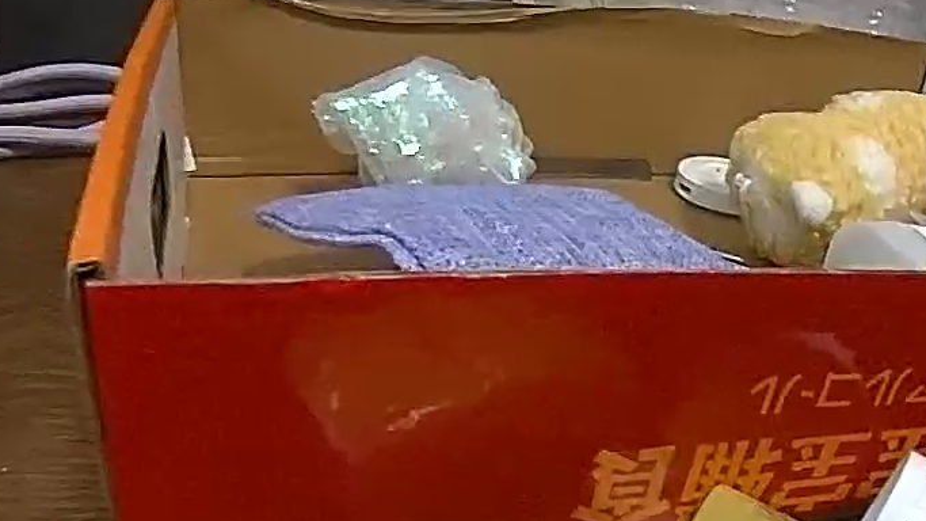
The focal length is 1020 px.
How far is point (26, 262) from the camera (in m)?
0.299
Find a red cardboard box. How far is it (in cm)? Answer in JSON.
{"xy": [547, 379], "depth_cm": 17.7}
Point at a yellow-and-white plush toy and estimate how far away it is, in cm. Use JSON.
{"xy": [925, 155], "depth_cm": 33.1}
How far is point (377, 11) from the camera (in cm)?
35.1
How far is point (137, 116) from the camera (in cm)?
21.8
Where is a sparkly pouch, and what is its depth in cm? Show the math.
Pixel: (422, 122)
Endpoints: (316, 120), (519, 120)
Apparent size = 519 − 316 = 203 px
Physical size ≈ 6.9 cm
Distance = focal length × physical size ÷ apparent size = 1020 × 6.9 ÷ 203 = 34.7 cm
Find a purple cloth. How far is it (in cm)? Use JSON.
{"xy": [503, 224], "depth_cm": 24.1}
